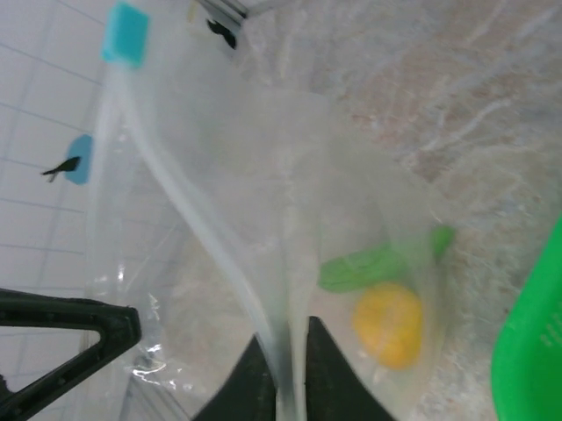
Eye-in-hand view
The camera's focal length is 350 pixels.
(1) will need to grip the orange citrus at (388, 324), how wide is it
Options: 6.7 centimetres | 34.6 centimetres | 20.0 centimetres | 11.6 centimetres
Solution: 6.7 centimetres
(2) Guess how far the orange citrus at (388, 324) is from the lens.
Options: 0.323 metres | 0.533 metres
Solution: 0.323 metres
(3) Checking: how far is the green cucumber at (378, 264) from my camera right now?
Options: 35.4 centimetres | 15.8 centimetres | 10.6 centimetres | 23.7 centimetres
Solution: 35.4 centimetres
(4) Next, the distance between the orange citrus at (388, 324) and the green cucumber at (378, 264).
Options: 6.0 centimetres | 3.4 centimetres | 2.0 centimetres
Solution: 6.0 centimetres
